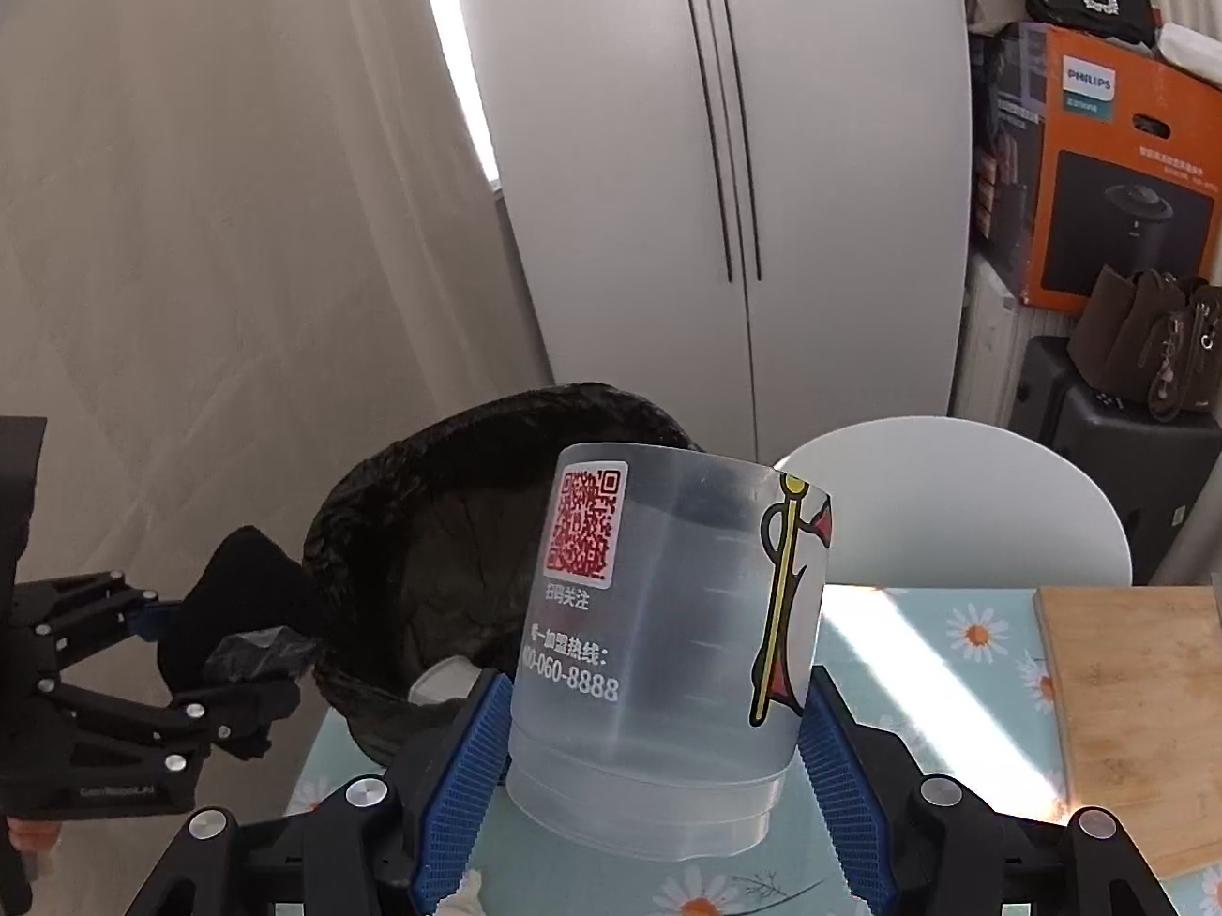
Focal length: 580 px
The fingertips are 25.8 centimeters off the table.
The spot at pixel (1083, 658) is 1.8 centimeters above the table.
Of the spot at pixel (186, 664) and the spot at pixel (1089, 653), the spot at pixel (1089, 653) is lower.
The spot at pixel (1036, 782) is 0.0 centimeters above the table.
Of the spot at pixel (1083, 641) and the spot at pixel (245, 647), the spot at pixel (1083, 641) is lower.
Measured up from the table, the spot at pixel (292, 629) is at 24.6 centimeters.
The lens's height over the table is 37.6 centimeters.
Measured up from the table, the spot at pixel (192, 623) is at 25.8 centimeters.
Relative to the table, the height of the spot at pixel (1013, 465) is 5.2 centimeters.
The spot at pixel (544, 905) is 0.0 centimeters above the table.
